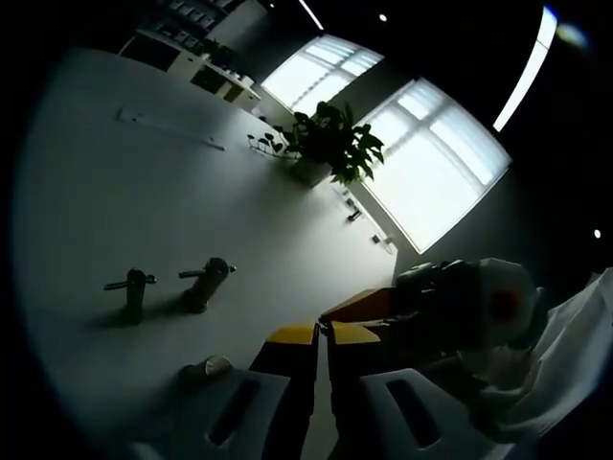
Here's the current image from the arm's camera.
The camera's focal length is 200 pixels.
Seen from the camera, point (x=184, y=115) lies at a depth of 37.9 centimeters.
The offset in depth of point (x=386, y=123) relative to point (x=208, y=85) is -38.1 centimeters.
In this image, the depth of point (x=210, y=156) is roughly 36.4 centimeters.
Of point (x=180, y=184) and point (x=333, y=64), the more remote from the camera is point (x=333, y=64).
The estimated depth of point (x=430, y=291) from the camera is 13.1 centimeters.
